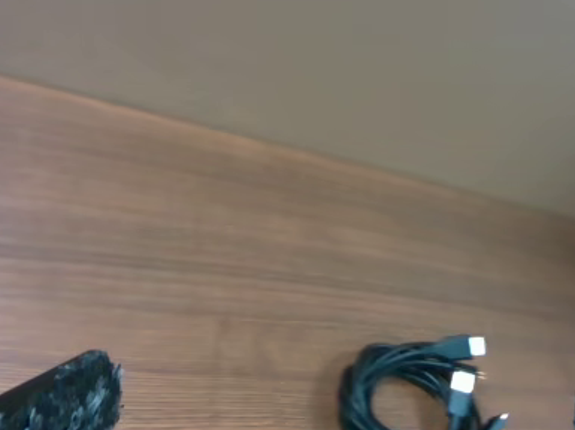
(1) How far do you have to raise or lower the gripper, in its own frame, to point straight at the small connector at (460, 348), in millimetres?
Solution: down: 208
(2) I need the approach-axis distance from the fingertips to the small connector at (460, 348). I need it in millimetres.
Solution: 238
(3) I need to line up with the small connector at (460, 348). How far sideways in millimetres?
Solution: right: 89
